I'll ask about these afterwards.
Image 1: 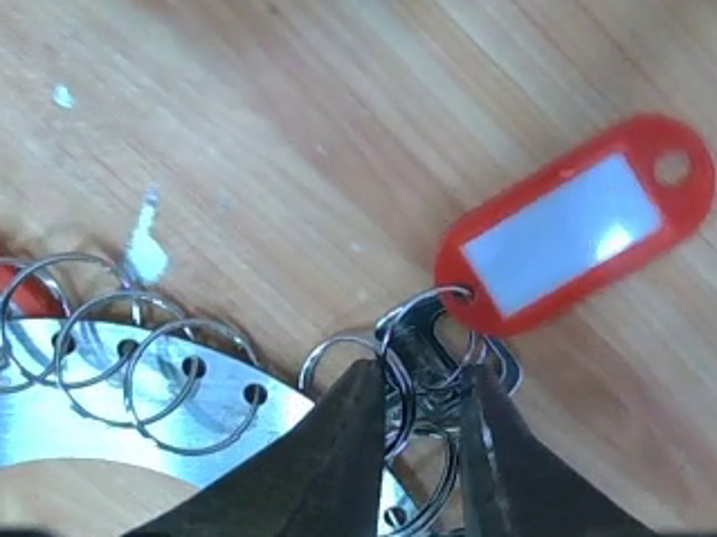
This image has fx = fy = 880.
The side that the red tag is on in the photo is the right.
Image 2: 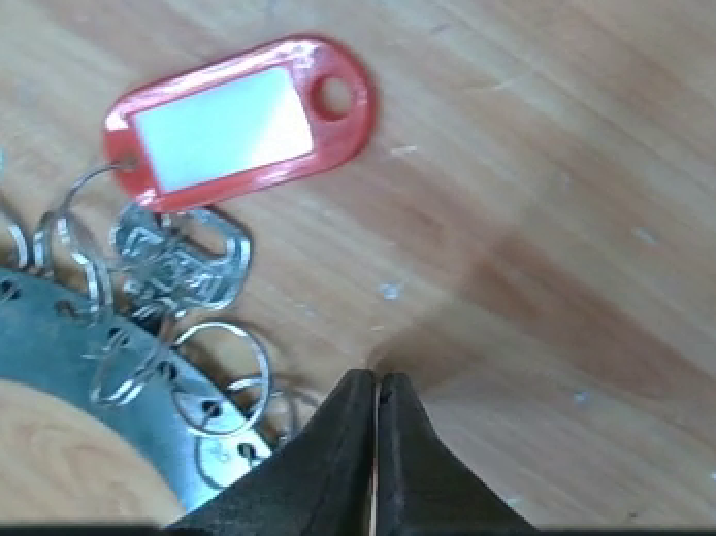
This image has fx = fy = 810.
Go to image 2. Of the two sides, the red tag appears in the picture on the left.
